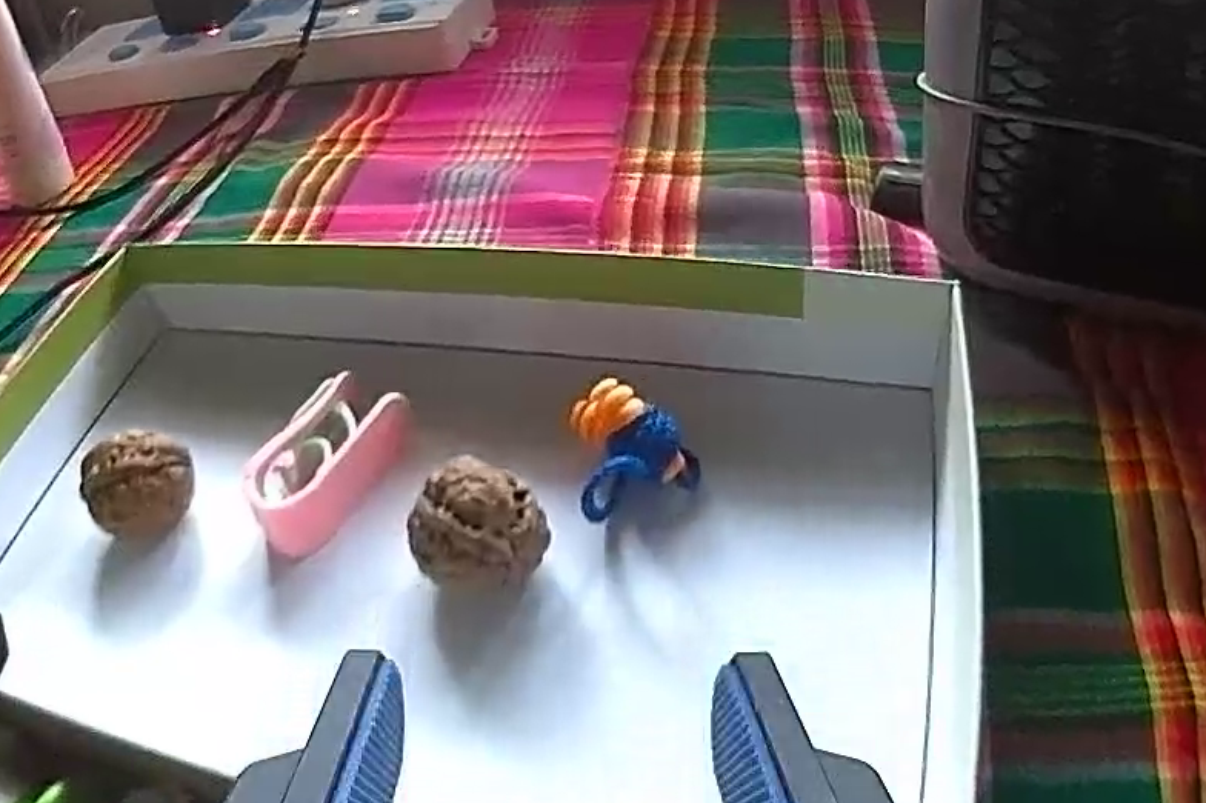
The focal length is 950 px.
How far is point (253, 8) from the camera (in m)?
0.457
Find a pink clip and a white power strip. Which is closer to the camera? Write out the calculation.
Pink clip: at (328, 453), depth ≈ 22.4 cm
White power strip: at (422, 22), depth ≈ 39.7 cm
Depths: 22.4 < 39.7
Closer to the camera: pink clip
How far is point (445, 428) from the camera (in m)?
0.243
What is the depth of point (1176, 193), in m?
0.198
